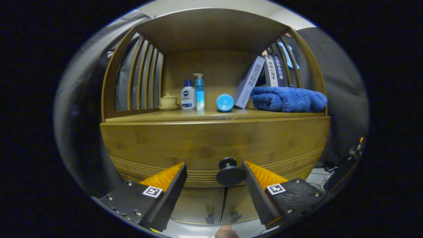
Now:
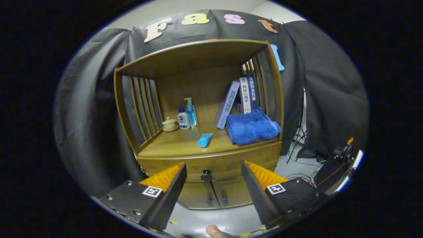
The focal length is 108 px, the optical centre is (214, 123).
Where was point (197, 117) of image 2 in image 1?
[206, 99]
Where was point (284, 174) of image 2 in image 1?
hidden
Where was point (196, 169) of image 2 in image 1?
[204, 156]
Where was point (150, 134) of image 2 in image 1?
[138, 105]
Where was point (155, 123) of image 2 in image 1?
[150, 97]
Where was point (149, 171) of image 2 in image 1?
[114, 153]
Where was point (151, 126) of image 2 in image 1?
[144, 99]
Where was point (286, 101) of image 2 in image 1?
hidden
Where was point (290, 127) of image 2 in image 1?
hidden
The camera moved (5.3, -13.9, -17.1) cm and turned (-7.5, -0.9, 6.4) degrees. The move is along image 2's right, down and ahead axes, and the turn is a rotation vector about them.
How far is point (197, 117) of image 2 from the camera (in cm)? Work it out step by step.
In image 1: (206, 99)
Lens distortion: too large to triangulate
Depth by eye ≈ 65.2 cm
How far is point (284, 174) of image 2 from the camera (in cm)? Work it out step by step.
In image 1: hidden, so can't triangulate
Depth by eye ≈ 83.6 cm
